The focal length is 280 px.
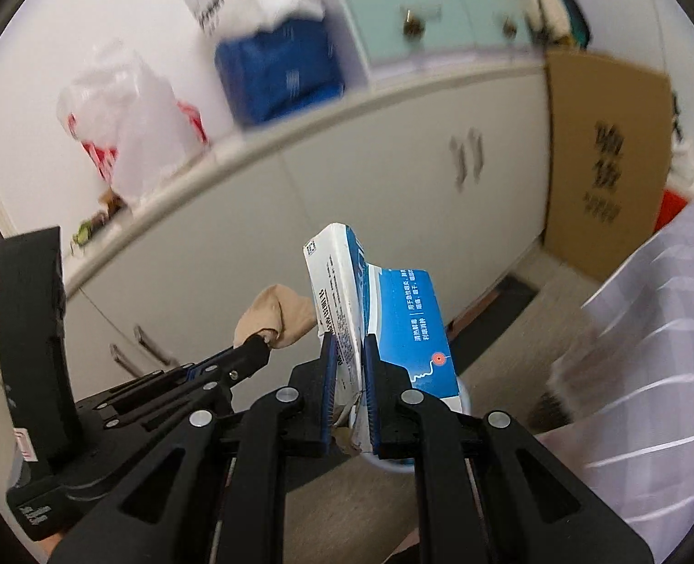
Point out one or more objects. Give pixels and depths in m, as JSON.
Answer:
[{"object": "blue-white carton", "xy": [394, 328], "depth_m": 0.135}]

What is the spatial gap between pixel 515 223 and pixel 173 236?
3.092 ft

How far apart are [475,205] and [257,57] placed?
602 millimetres

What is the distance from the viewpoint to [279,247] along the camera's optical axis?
0.44 metres

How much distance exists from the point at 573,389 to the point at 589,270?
876 millimetres

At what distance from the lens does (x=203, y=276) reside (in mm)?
394

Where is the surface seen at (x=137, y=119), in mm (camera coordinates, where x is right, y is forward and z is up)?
(-363, 322, 275)

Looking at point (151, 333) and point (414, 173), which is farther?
point (414, 173)

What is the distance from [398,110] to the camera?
1.370 feet

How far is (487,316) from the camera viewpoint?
2.955ft

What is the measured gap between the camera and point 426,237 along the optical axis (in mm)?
608

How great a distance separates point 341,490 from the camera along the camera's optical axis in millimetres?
645

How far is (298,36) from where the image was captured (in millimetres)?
377

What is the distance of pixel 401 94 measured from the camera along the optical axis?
15.91 inches

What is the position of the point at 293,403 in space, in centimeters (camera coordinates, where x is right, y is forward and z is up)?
(-1.6, 7.6, -3.6)

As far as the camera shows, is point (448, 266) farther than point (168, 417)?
Yes

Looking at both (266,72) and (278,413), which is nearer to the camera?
(278,413)

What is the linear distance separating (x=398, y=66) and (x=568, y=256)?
0.96m
